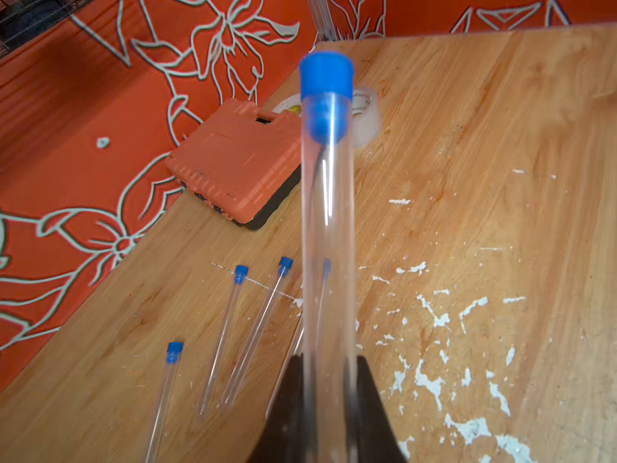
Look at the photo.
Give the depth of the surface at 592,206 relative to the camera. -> 23.0cm
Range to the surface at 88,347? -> 42.5cm
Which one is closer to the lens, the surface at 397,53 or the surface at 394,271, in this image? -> the surface at 394,271
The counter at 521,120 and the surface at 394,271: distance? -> 25.8cm
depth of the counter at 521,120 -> 31.1cm
